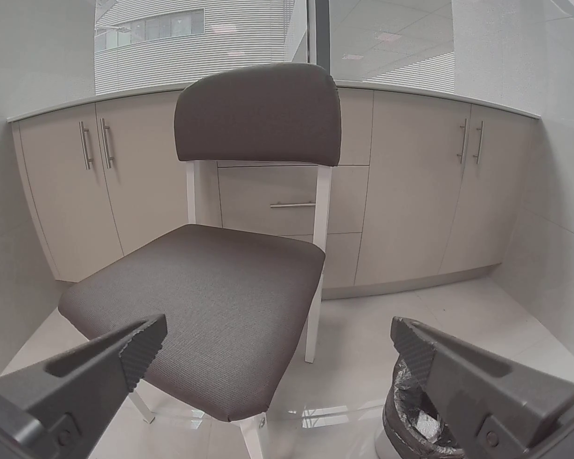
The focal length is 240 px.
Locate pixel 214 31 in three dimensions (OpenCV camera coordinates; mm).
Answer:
(-337, -928, 885)

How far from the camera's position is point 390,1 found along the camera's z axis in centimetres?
88.4

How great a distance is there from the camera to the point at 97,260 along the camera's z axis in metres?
0.783

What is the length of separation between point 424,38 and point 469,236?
1.070 meters

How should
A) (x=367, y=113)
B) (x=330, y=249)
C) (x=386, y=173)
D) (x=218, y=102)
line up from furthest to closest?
(x=330, y=249), (x=386, y=173), (x=367, y=113), (x=218, y=102)

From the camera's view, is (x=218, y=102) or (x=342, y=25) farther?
(x=342, y=25)

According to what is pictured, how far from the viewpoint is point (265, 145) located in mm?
481

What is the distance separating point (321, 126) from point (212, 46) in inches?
36.27

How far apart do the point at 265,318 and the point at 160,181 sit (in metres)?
0.571

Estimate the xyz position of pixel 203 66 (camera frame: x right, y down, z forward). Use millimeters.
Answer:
(-400, -776, 958)

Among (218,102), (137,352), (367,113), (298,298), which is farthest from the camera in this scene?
(367,113)

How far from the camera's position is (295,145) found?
1.518 ft

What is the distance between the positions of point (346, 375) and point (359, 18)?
5.011 ft

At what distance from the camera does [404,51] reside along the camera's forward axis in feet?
3.303

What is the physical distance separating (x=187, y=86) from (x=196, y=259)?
46.3cm

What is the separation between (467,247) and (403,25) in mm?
1158

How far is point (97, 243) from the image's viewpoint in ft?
2.464

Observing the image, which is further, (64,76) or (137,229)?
(64,76)

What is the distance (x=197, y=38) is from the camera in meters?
0.891

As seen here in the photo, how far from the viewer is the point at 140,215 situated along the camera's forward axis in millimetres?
720

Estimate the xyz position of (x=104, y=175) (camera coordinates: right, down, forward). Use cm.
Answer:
(-59.3, -16.3, 64.7)

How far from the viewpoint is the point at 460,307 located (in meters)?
0.888

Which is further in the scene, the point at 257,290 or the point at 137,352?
the point at 257,290
